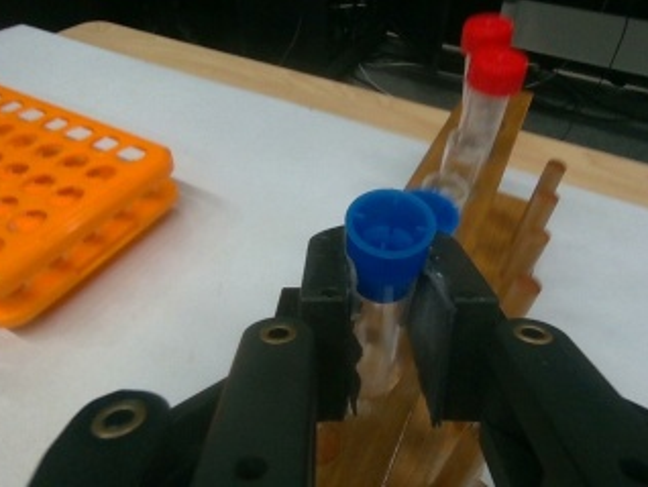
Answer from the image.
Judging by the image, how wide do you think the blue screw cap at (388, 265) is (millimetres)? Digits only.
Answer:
13
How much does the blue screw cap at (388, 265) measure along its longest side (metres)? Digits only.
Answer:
0.019
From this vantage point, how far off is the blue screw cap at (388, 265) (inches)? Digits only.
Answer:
2.8
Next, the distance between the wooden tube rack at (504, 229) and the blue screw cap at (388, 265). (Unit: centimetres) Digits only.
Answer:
21.9
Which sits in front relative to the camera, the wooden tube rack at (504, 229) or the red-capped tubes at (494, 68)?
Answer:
red-capped tubes
